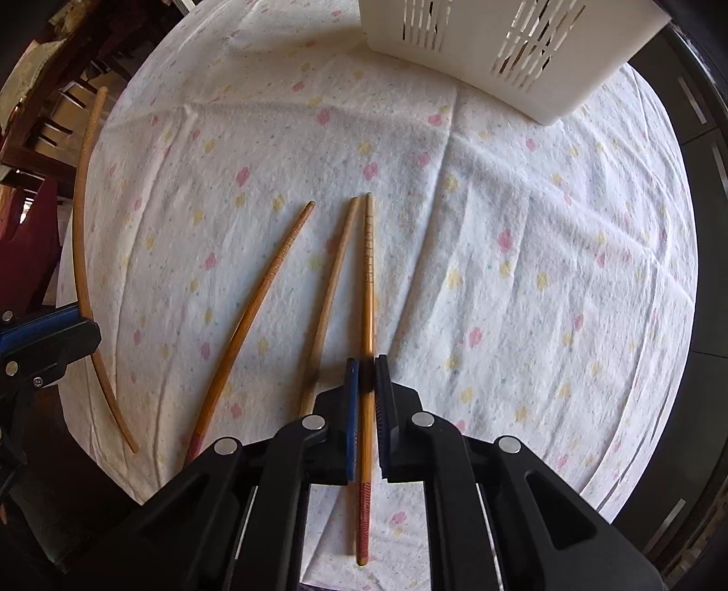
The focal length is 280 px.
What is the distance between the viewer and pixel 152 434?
0.462 ft

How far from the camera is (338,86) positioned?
0.131 m

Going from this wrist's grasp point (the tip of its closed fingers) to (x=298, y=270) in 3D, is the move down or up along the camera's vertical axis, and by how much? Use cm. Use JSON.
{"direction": "up", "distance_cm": 5.1}

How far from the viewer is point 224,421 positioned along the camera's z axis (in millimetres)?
137

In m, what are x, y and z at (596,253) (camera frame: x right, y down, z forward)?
(0.140, -0.028, 0.122)

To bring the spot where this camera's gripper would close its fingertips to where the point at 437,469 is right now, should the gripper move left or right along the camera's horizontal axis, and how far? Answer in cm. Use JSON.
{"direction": "right", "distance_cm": 1.8}

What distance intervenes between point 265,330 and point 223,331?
0.085ft

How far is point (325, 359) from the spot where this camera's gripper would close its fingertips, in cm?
2.1

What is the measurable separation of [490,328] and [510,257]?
3.7 centimetres

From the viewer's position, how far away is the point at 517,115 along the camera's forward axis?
0.125 meters

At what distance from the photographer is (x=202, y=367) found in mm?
138

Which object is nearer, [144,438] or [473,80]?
[473,80]

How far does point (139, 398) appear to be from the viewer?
14.1 cm

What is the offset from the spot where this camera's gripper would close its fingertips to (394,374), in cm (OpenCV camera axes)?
(1.4, -0.1, 0.1)

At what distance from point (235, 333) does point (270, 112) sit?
129 millimetres

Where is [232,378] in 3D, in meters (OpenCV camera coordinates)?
(-0.070, 0.042, 0.137)

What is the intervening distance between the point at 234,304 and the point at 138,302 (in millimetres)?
80

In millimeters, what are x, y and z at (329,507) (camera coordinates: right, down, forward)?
(-19, 124, 134)

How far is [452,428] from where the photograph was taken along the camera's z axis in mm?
74

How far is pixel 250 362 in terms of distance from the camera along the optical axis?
0.136m

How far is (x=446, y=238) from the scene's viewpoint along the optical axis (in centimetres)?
12.7

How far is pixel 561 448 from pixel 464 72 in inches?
9.36

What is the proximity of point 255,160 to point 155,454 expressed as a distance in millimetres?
214
